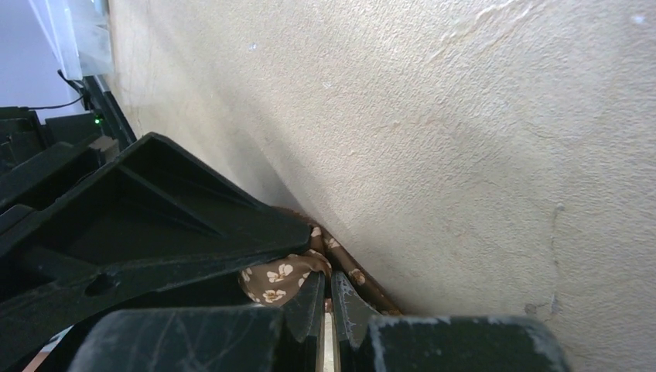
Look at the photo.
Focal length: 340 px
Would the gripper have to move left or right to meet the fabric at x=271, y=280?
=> From what I can see, left.
